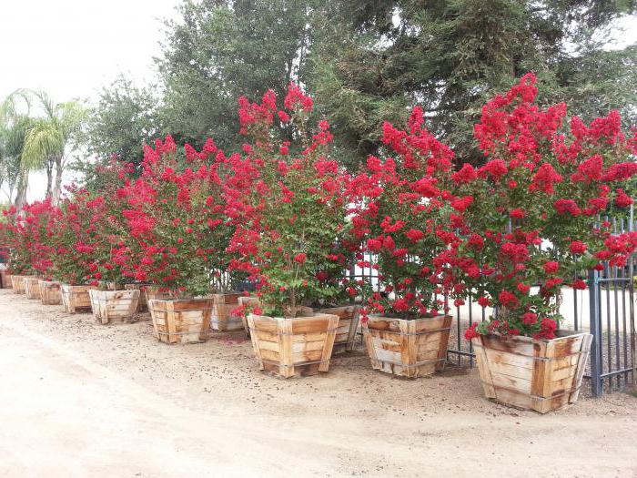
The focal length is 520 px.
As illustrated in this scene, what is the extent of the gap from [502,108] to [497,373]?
7.80 ft

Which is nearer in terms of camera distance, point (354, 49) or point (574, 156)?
point (574, 156)

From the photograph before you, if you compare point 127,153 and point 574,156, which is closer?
point 574,156

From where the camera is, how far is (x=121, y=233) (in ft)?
30.1

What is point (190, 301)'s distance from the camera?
7.14 meters

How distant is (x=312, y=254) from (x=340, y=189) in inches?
30.7

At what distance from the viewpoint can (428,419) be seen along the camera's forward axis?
4043 millimetres

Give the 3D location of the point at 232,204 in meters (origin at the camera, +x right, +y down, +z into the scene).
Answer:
(-1.03, -0.41, 6.25)

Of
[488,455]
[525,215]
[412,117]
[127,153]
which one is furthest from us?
[127,153]

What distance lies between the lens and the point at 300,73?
12.8 meters

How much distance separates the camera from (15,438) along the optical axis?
3639mm

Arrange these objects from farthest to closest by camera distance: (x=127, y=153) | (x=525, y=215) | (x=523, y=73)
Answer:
(x=127, y=153) → (x=523, y=73) → (x=525, y=215)

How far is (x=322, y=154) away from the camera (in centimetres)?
575

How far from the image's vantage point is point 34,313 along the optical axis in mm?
10836

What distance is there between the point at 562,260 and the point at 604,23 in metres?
5.92

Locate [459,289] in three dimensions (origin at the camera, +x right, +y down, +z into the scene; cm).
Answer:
(122, 44, 455)

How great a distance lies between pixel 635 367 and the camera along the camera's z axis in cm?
470

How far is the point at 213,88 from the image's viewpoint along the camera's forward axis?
1315 centimetres

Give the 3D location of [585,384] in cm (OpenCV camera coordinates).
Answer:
(250, 136, 489)

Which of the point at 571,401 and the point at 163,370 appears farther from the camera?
the point at 163,370

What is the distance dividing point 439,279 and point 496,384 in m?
1.10

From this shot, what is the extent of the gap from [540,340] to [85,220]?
29.6 ft

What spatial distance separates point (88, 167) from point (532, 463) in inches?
668
